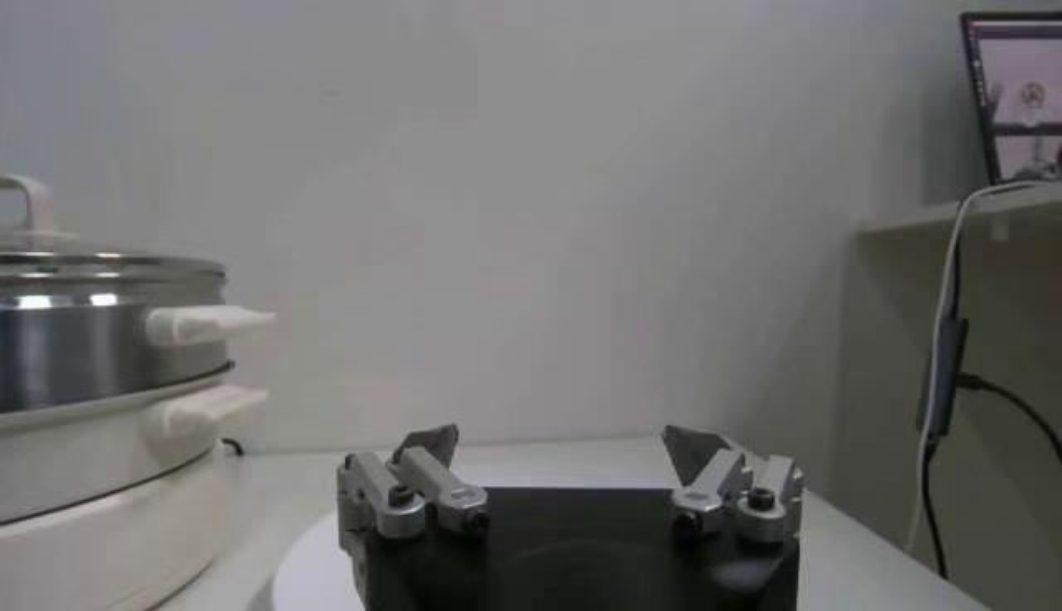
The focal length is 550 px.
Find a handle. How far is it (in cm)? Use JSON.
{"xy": [193, 326], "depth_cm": 34.4}
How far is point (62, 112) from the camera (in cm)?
65.9
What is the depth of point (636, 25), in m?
0.708
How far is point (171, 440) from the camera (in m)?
0.355
